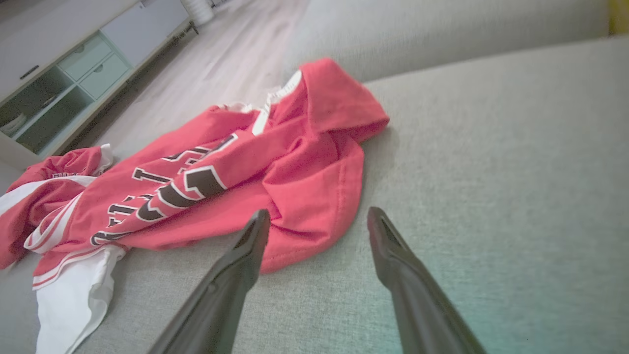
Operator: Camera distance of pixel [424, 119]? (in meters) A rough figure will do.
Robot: It's about 0.21 m away.
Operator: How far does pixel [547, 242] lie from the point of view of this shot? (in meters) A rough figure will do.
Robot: I'd estimate 0.13 m.
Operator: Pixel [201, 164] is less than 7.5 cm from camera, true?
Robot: no
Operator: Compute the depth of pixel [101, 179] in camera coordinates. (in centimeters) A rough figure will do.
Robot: 26 cm or so.
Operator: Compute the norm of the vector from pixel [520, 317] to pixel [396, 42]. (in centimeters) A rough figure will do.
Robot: roughly 44 cm
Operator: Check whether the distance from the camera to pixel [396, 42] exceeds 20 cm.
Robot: yes
